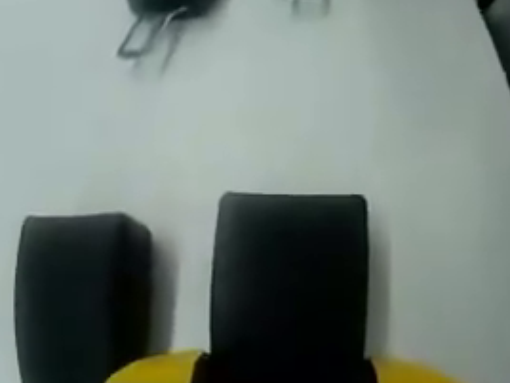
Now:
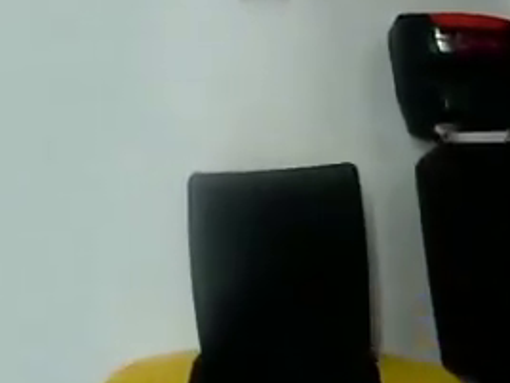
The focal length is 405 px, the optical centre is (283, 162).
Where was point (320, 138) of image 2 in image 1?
[153, 192]
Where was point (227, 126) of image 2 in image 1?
[90, 180]
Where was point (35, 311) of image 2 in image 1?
out of view
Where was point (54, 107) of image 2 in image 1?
out of view
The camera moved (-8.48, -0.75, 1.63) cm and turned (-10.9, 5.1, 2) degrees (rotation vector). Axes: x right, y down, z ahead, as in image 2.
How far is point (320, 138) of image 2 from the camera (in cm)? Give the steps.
Match in image 1: (153, 192)
Lens distortion: too large to triangulate
Depth by eye ≈ 14.7 cm
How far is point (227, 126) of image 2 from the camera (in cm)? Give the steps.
Match in image 1: (90, 180)
Lens distortion: too large to triangulate
Depth by eye ≈ 14.8 cm
